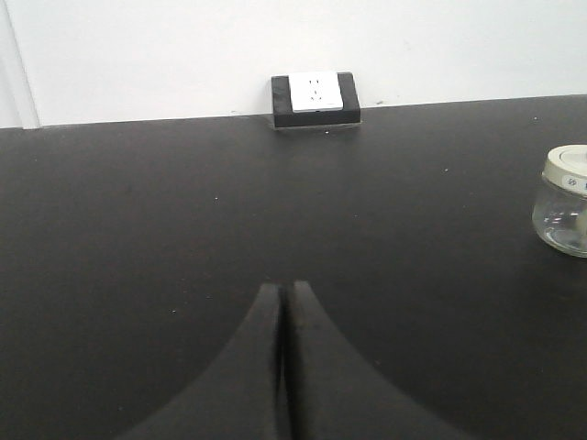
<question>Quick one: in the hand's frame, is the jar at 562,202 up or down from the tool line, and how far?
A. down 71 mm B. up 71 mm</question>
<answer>A. down 71 mm</answer>
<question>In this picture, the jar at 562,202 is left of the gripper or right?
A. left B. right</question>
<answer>B. right</answer>
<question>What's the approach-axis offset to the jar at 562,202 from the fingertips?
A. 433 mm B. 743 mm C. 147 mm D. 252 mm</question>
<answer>D. 252 mm</answer>
